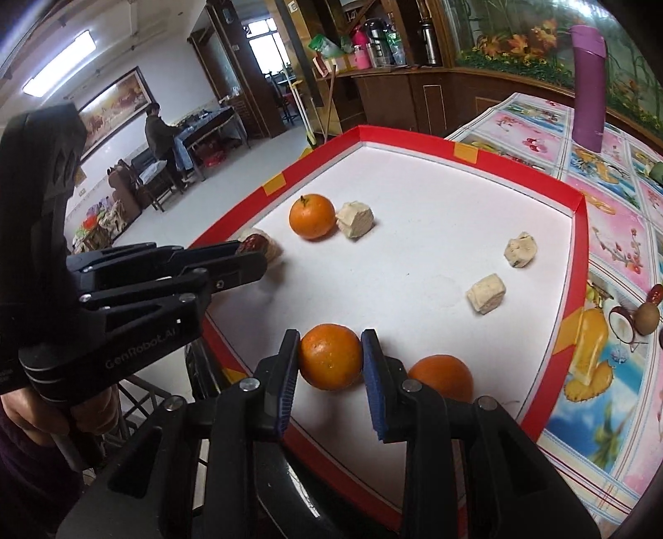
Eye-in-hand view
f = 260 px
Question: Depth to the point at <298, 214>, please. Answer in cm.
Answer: ~18.0cm

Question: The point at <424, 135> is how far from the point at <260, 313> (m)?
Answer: ~0.228m

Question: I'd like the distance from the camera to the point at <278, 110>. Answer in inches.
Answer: ~122.7in

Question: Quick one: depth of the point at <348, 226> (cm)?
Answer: ~17.6cm

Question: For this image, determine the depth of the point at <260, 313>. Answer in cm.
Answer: ~16.8cm

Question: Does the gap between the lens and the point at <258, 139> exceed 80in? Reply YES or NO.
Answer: YES

